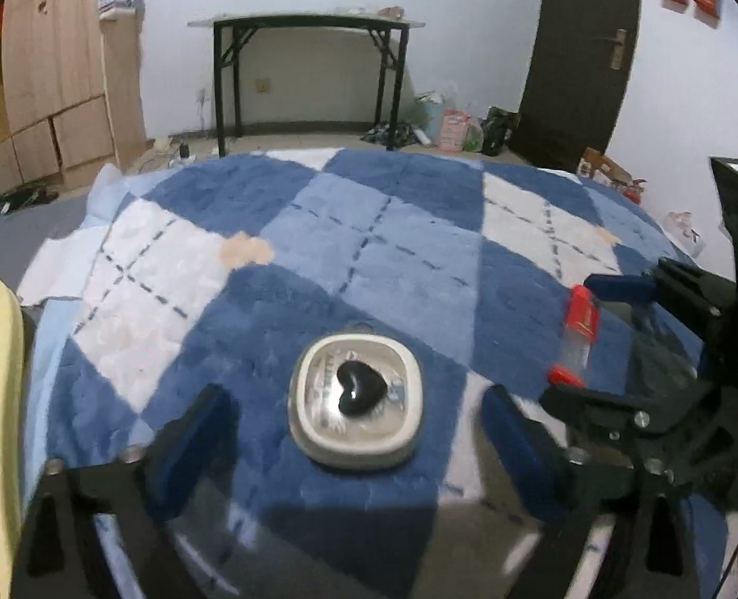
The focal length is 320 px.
**Question:** Along the viewing direction, how far away is the black folding table near [305, 22] (inches)? A rough figure will do. Reply in plain English.
**Answer:** About 42 inches.

**Question:** Depth check: is the lighter near [581, 320] in front of the surface at [567, 384] from the camera's point of view? Write 1 for yes and 0 for no.
**Answer:** 0

**Question:** Is the round cream container near [357, 409] nearer the camera than the surface at [160, 80] is? Write 1 for yes and 0 for no.
**Answer:** 1

**Question:** Estimate, in the real 3D scene, the distance from the black folding table near [305, 22] to the round cream container near [357, 409]. Use inches. A rough figure will do. Reply in plain English.
**Answer:** Estimated: 65 inches.

